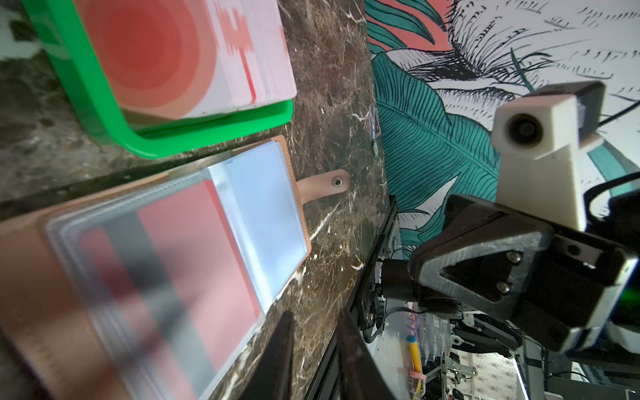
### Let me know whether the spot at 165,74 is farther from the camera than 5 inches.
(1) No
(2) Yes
1

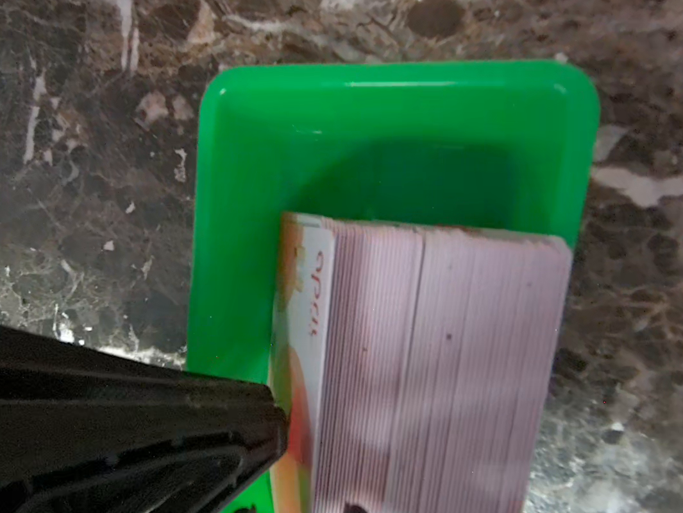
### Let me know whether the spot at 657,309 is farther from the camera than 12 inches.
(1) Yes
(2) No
2

